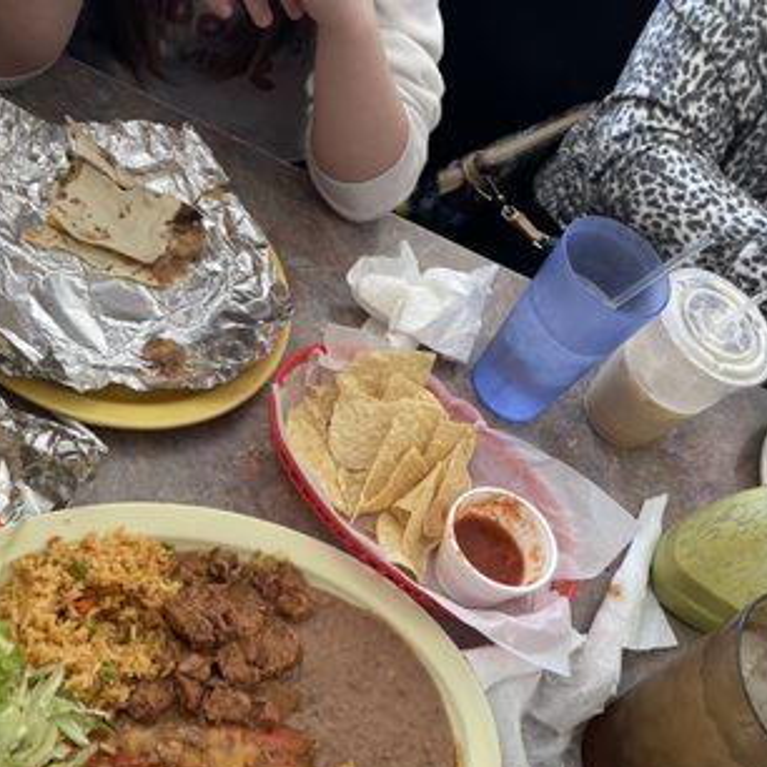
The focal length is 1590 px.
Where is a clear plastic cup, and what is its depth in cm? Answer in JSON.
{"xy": [750, 718], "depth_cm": 70.6}
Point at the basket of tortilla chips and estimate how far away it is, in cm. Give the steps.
Position in the image: (419, 472)
Endpoints: (281, 372), (572, 587)
Size in pixels = √((572 - 281)² + (587 - 372)²) = 362 px
True size ≈ 18.7 cm
Depth = focal length × true size / size in pixels = 1590 × 18.7 / 362 = 82.1 cm
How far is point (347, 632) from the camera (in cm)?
77.3
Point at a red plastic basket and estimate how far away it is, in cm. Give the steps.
Position in the image: (327, 507)
Endpoints: (269, 394), (439, 610)
Size in pixels = √((439 - 269)² + (610 - 394)²) = 275 px
True size ≈ 13.8 cm
Depth = focal length × true size / size in pixels = 1590 × 13.8 / 275 = 79.8 cm
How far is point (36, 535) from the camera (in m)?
0.73
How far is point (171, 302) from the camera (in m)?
0.83
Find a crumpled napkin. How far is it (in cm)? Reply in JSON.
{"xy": [590, 680], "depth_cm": 79.8}
